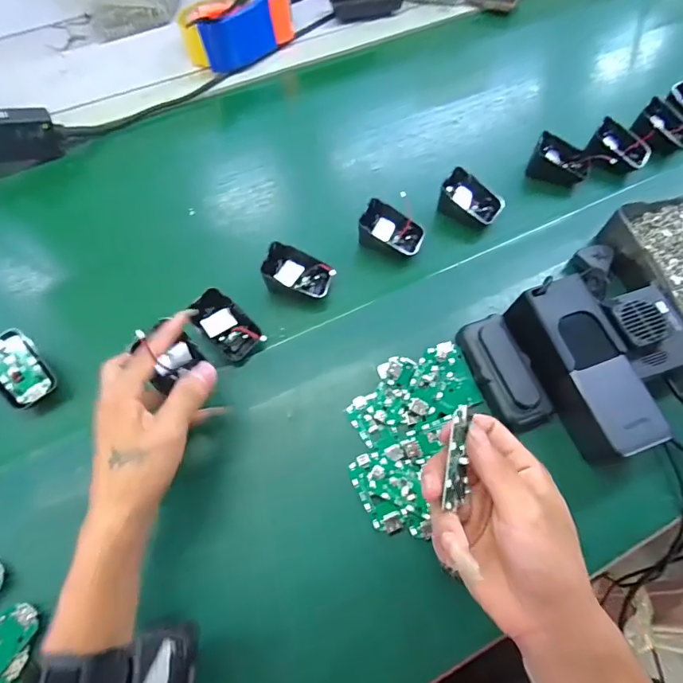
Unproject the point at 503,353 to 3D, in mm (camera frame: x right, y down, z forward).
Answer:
(147, 11, 401)

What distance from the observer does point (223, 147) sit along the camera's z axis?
689 mm

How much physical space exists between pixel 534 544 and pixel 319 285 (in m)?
0.302

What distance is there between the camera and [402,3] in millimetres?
713

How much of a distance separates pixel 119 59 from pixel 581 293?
721 millimetres

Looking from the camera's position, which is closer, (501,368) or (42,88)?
(501,368)

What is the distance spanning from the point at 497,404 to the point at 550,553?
0.550ft

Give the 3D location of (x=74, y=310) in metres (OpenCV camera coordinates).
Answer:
(-0.368, -0.042, 0.608)

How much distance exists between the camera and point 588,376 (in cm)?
36.8

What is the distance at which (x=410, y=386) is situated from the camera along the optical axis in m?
0.401

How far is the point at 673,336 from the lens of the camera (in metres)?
0.394

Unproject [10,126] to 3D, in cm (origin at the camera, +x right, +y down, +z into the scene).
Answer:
(-38.5, -25.1, 51.4)

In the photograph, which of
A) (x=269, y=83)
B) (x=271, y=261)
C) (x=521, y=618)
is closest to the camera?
(x=521, y=618)

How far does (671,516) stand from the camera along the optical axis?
0.378 m

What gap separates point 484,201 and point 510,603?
1.312ft

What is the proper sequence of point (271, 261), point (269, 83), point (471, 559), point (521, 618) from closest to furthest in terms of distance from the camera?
point (471, 559) → point (521, 618) → point (271, 261) → point (269, 83)

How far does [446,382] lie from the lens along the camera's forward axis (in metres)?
0.403

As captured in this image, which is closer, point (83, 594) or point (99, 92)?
point (83, 594)

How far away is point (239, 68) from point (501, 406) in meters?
0.590

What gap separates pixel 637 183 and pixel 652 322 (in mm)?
283

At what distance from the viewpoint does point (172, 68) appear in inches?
25.69

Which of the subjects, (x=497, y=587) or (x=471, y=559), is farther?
(x=497, y=587)

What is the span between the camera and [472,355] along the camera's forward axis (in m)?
0.414
